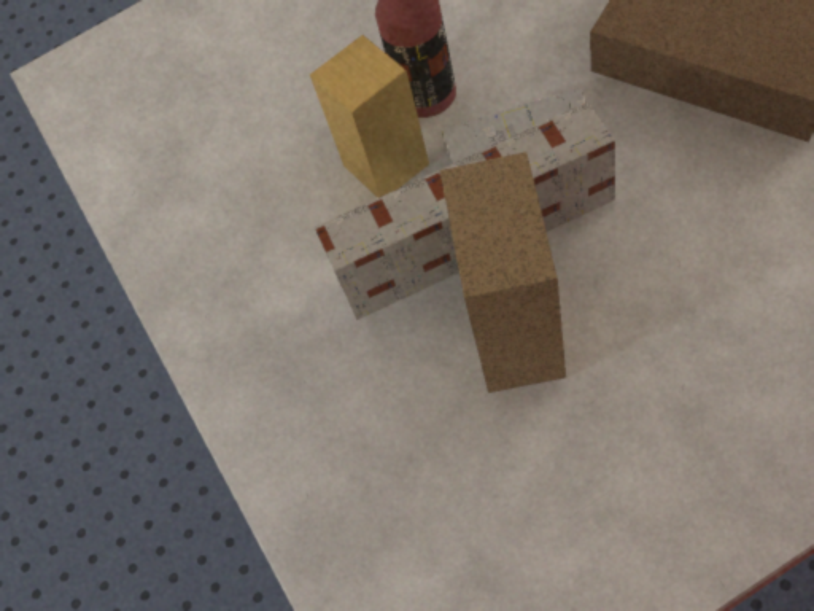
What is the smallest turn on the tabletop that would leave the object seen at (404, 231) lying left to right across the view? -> 23 degrees
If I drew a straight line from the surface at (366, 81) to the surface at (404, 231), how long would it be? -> 126 mm
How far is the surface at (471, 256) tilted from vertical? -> 90 degrees
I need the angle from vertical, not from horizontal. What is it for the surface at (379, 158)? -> 0 degrees
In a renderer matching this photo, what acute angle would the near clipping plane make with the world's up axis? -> 61 degrees
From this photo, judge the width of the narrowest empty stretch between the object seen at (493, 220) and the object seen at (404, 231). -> 9 mm
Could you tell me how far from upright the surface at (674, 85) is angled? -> 0 degrees
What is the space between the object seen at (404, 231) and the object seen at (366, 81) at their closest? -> 54 mm
